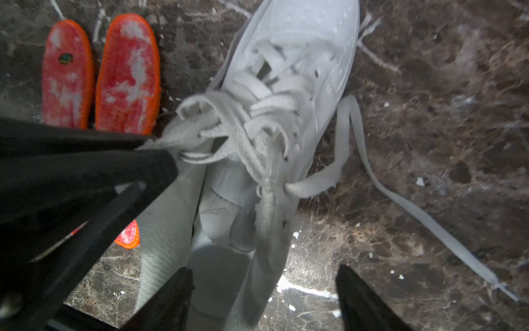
**Question:** Would the gripper have to move left or right to meet the small green sticker near column 67, row 58? Format: JSON
**Answer:** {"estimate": "left"}

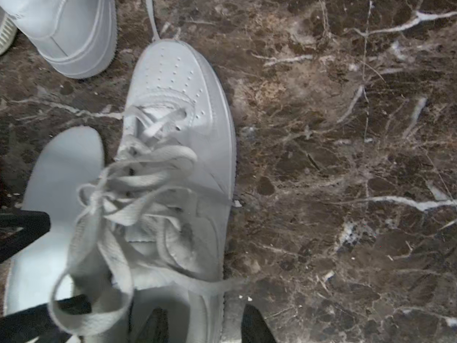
**Question:** Would the gripper have to move left or right to meet the white sneaker near column 152, row 224? Format: JSON
**Answer:** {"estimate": "left"}

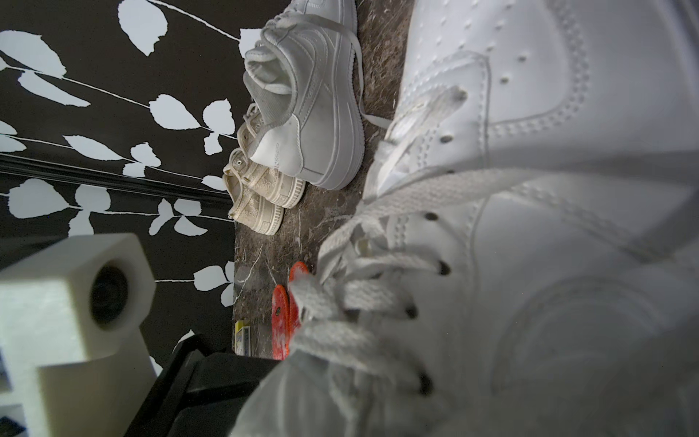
**Question:** Would the gripper have to move left or right to meet the shoe near column 297, row 78? Format: JSON
**Answer:** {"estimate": "left"}

